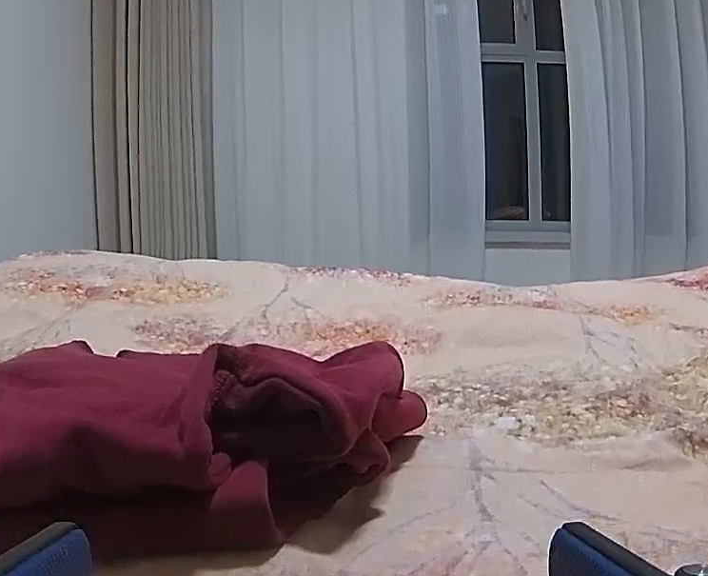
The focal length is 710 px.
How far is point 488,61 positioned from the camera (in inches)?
138.32

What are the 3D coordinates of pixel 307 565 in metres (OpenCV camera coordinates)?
(-0.017, 0.101, 0.247)

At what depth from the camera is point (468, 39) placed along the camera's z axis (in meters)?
2.824

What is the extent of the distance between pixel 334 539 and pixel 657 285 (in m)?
0.832

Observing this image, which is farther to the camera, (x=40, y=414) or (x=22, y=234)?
(x=22, y=234)

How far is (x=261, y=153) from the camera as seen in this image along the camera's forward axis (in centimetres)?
296.5

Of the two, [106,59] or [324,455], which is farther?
[106,59]

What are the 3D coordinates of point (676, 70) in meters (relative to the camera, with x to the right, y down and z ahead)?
(1.363, -0.942, 2.713)

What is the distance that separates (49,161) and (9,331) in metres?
2.136

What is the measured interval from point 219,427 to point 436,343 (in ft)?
1.387

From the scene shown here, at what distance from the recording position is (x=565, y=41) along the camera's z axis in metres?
2.767

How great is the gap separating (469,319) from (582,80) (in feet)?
7.758

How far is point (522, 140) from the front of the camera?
11.701 ft

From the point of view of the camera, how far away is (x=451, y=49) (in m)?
2.835

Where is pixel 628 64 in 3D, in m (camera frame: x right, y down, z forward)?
(1.151, -0.956, 2.743)

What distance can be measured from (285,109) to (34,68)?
1049 mm

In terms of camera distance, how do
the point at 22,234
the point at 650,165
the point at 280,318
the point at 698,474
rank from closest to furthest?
the point at 698,474, the point at 280,318, the point at 22,234, the point at 650,165

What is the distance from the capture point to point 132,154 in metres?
2.965

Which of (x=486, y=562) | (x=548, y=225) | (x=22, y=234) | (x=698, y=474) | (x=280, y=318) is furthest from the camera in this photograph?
(x=548, y=225)

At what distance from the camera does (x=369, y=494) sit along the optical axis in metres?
0.304

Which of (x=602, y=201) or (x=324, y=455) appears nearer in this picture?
(x=324, y=455)

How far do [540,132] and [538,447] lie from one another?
3391 mm

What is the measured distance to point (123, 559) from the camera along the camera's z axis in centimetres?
24.9
